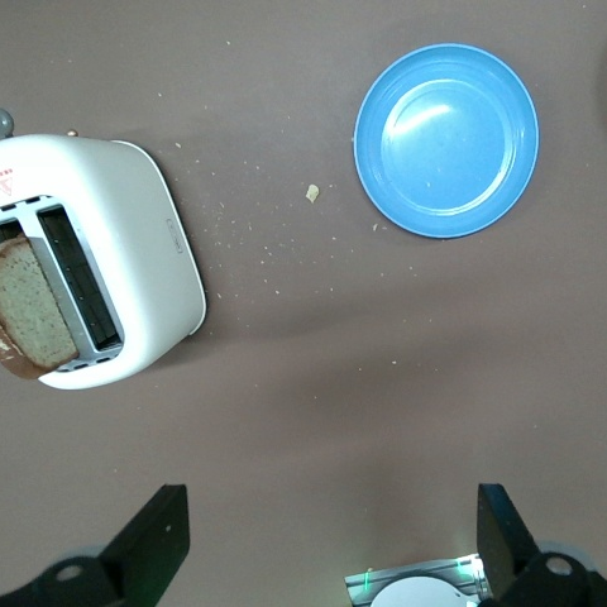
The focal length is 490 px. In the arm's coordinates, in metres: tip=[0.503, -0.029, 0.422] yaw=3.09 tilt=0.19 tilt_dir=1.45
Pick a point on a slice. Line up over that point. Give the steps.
Slice: at (5, 296)
Spot straight below the gripper: (362, 260)
Error right in the picture ≈ -0.267 m
Error up in the picture ≈ 0.016 m (as if seen from straight overhead; perspective puts the point's pixel below the landing spot)
Picture right, in the arm's axes = (cos(yaw), sin(yaw)) = (cos(3.09), sin(3.09)) = (-0.999, 0.052)
Picture up, in the arm's axes = (-sin(yaw), cos(yaw)) = (-0.052, -0.999)
Move = error right × picture right + error up × picture up = -0.267 × (-0.999, 0.052) + 0.016 × (-0.052, -0.999) = (0.266, -0.030) m
Goal = tip + move = (0.503, -0.029) + (0.266, -0.030) = (0.769, -0.059) m
Length of the move = √(0.266² + (-0.030)²) = 0.268 m
Lined up before the move (within 0.02 m)? 0.268 ≥ 0.02, so no
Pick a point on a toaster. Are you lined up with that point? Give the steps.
Toaster: at (90, 201)
Spot straight below the gripper: (362, 260)
Error right in the picture ≈ -0.223 m
Error up in the picture ≈ 0.083 m
Picture right, in the arm's axes = (cos(yaw), sin(yaw)) = (cos(3.09), sin(3.09)) = (-0.999, 0.052)
Picture up, in the arm's axes = (-sin(yaw), cos(yaw)) = (-0.052, -0.999)
Move = error right × picture right + error up × picture up = -0.223 × (-0.999, 0.052) + 0.083 × (-0.052, -0.999) = (0.218, -0.095) m
Goal = tip + move = (0.503, -0.029) + (0.218, -0.095) = (0.721, -0.124) m
Length of the move = √(0.218² + (-0.095)²) = 0.238 m
Lined up (within 0.02 m)? 0.238 ≥ 0.02, so no
